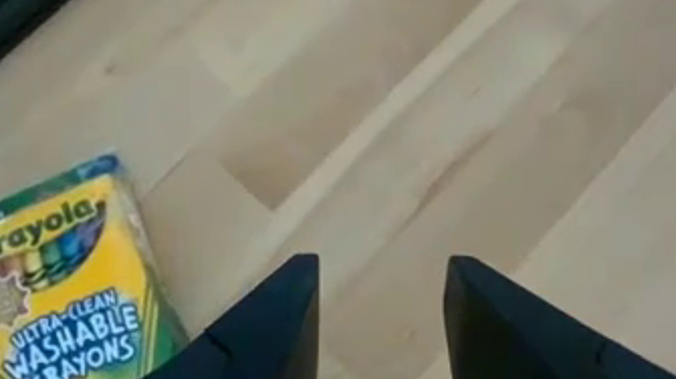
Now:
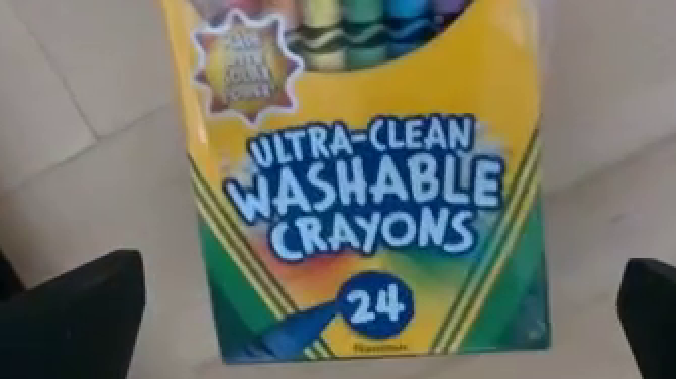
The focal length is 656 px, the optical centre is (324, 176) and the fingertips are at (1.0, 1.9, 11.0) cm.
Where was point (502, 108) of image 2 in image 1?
[126, 279]
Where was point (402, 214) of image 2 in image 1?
[95, 348]
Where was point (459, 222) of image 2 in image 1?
[123, 342]
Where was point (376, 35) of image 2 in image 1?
[60, 266]
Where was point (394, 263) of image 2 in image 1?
[98, 377]
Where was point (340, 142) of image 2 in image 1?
[55, 322]
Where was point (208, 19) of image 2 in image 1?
out of view
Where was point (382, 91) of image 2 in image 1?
[69, 290]
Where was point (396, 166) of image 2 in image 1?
[85, 324]
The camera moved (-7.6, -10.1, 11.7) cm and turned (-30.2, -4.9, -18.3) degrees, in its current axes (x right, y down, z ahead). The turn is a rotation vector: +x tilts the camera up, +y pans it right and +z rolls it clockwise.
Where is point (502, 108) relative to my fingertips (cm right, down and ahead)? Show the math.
Match in image 1: (126, 279)
Lens distortion: small
With the camera's turn undone = (126, 279) rotated by (30.2, 4.9, 18.3) degrees = (207, -137)
Disparity in x = 207 - 502 = -295 px
Pixels from centre = 207 - 324 = -117 px
Depth = (focal length * move right - pixels from centre * move ahead) / disparity = (656 * (-7.6) - (-117) * 11.7) / (-295) = (-4985.6 - (-1368.9)) / (-295) = -3616.7 / (-295) = 12.3 cm
Right of the camera = (x - centre x) * depth / focal length = (502 - 324) * 12.3 / 656 = 3.3 cm
Down from the camera = (y - centre y) * depth / focal length = (108 - 176) * 12.3 / 656 = -1.3 cm
Offset = (right, down, depth) - fingertips = (3.3, -1.3, 12.3) - (1.0, 1.9, 11.0) = (2.3, -3.2, 1.3) cm
Between the fingers? no
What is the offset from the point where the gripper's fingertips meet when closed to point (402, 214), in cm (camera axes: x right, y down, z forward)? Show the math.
Match in image 1: (95, 348)
Lens distortion: small
With the camera's turn undone = (95, 348) rotated by (30.2, 4.9, 18.3) degrees = (165, -74)
Disparity in y = -74 - 214 = -288 px
Pixels from centre = -74 - 176 = -250 px
Depth = (focal length * move down - pixels from centre * move ahead) / disparity = (656 * (-10.1) - (-250) * 11.7) / (-288) = (-6625.6 - (-2925)) / (-288) = -3700.6 / (-288) = 12.8 cm
Right of the camera = (x - centre x) * depth / focal length = (402 - 324) * 12.8 / 656 = 1.5 cm
Down from the camera = (y - centre y) * depth / focal length = (214 - 176) * 12.8 / 656 = 0.7 cm
Offset = (right, down, depth) - fingertips = (1.5, 0.7, 12.8) - (1.0, 1.9, 11.0) = (0.5, -1.2, 1.8) cm
Between the fingers? no
